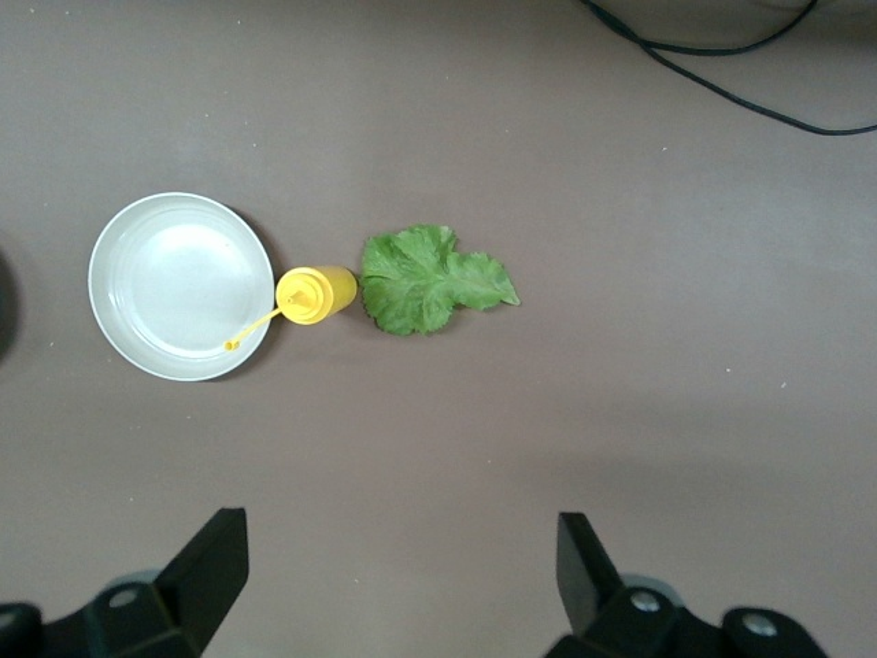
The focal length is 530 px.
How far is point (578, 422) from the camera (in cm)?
59.1
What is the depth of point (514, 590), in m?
0.62
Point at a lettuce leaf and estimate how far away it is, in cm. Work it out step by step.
Location: (415, 280)
Edge pixels: (363, 297), (489, 257)
Apparent span = sqrt((489 - 363)**2 + (297 - 257)**2) = 132 px
Actual span ~ 14.2 cm
Distance = focal length * actual span / apparent span = 530 * 14.2 / 132 = 57.0 cm
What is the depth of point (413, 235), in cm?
55.1
